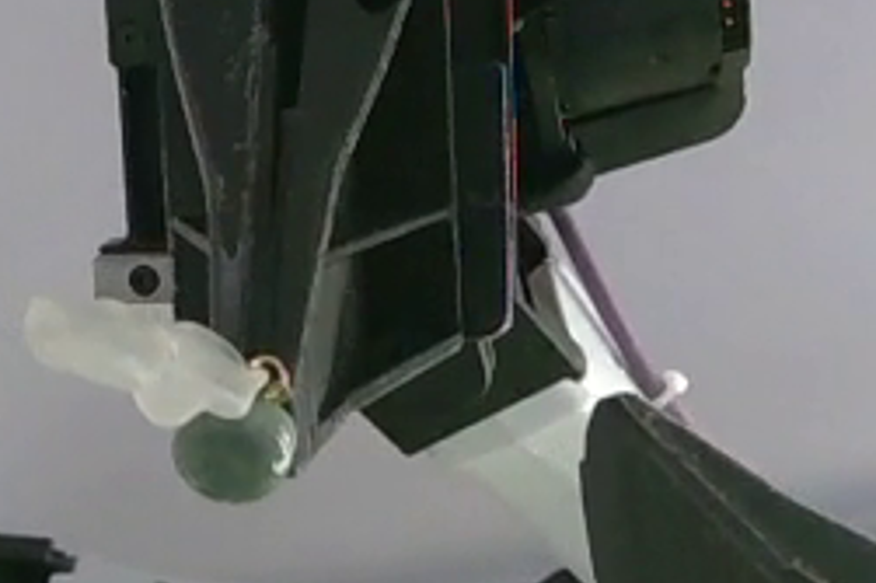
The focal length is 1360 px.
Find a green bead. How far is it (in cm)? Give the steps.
Location: (232, 459)
Edge pixels: (178, 472), (295, 439)
Size in the image = sqrt((295 - 178)^2 + (472 - 439)^2) = 122 px
True size: about 1.5 cm
Distance = focal length * true size / size in the image = 1360 * 1.5 / 122 = 16.7 cm
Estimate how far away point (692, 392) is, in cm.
81.6
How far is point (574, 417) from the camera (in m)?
0.386
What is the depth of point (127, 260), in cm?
25.6
